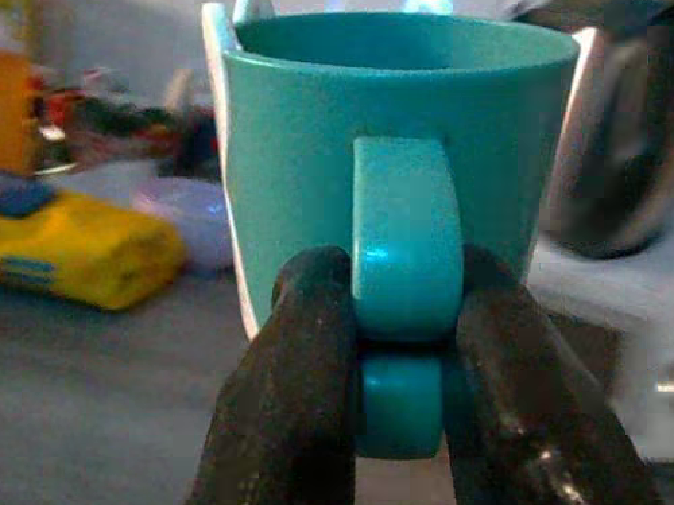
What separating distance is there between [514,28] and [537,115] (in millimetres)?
64

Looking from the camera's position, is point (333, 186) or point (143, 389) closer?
point (333, 186)

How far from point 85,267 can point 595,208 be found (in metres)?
0.355

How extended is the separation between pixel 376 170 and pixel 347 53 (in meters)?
0.095

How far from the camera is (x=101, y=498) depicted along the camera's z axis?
0.240 metres

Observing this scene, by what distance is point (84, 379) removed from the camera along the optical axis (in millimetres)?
319

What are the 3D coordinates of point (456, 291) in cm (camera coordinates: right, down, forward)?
(1.6, 0.5, 7.3)

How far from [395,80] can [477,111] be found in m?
0.017

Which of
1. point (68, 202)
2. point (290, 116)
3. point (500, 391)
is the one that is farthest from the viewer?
point (68, 202)

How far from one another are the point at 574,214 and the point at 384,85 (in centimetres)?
35.0

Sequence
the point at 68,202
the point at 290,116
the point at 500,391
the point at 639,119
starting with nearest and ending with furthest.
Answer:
the point at 500,391 < the point at 290,116 < the point at 639,119 < the point at 68,202

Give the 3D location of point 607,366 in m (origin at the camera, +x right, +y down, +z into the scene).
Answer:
(0.184, 0.078, 0.364)

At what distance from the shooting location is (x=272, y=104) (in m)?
0.100

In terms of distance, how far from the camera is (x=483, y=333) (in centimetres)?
6.9

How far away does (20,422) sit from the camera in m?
0.275

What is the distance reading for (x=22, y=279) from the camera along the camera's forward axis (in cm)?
36.3

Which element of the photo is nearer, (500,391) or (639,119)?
(500,391)

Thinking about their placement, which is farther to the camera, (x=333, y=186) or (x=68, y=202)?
(x=68, y=202)

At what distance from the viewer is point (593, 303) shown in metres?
0.386

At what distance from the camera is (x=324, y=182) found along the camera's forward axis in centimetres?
10.3

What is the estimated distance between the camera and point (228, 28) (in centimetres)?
11.6

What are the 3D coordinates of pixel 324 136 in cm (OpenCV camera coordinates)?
(-0.2, -2.0, 9.6)
